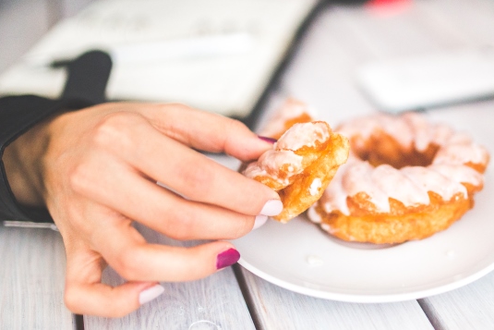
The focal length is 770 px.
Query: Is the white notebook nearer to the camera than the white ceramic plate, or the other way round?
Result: the white ceramic plate
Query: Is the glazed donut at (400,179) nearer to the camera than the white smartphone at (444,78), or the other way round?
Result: the glazed donut
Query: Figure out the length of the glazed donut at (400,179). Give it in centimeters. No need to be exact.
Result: 10 centimeters
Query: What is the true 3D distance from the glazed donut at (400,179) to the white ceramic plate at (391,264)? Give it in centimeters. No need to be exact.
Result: 4 centimeters
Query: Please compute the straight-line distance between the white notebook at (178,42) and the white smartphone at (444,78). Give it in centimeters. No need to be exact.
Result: 20 centimeters
